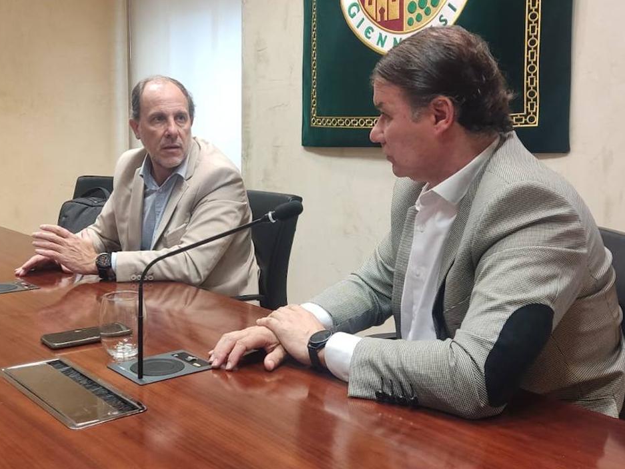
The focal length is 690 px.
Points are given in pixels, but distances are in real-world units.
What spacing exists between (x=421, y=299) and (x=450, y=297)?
15cm

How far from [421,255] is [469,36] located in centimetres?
43

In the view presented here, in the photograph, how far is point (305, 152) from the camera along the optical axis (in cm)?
331

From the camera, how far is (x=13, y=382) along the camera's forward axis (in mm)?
1117

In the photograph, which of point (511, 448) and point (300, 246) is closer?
point (511, 448)

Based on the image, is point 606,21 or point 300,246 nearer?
point 606,21

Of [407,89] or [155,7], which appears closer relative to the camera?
[407,89]

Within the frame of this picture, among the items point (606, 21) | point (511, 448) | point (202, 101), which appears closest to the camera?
point (511, 448)

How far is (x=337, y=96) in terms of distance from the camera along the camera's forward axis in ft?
9.99

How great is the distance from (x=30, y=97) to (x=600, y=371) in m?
4.02

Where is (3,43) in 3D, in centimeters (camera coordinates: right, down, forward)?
(-189, -117, 418)

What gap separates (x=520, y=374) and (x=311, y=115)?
7.59 ft

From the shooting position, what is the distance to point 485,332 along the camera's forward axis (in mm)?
1050

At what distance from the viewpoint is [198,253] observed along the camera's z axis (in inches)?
79.9

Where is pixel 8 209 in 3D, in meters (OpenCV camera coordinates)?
(-1.92, -0.16, 4.33)

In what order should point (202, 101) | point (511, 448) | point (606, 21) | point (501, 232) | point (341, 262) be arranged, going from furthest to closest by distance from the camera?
point (202, 101)
point (341, 262)
point (606, 21)
point (501, 232)
point (511, 448)

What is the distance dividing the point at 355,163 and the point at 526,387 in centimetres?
193

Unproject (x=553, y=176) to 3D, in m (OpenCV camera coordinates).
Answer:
(0.42, -0.10, 1.19)

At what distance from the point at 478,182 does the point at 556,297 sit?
11.0 inches

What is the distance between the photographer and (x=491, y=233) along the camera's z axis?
3.74 ft

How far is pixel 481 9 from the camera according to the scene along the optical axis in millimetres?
2467

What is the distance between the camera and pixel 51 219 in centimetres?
451

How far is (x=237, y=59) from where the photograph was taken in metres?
3.78
